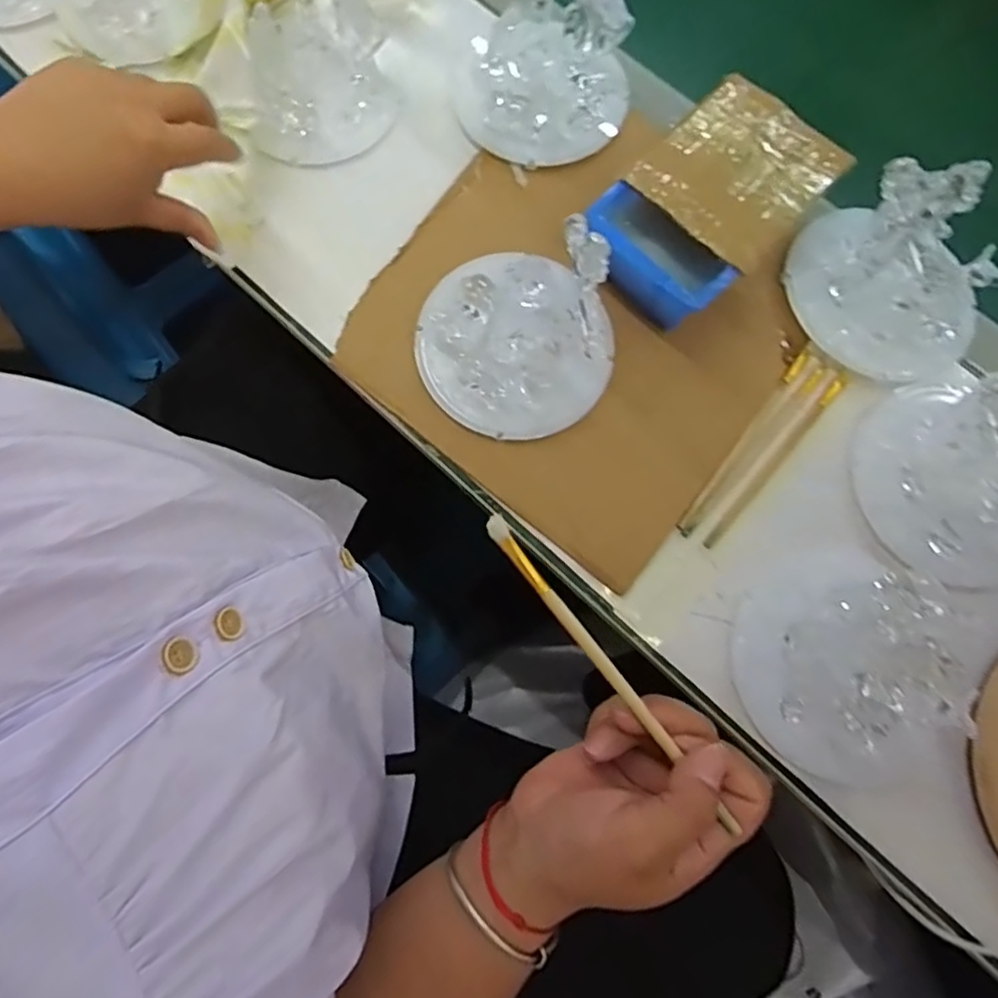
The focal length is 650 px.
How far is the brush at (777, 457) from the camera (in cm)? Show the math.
Opposite edges: (839, 371), (700, 543)
Real size across the view ≈ 14.6 cm
Size in pixels = √((839 − 700)² + (543 − 371)²) = 221 px
Depth = focal length × real size / size in pixels = 650 × 14.6 / 221 = 42.9 cm
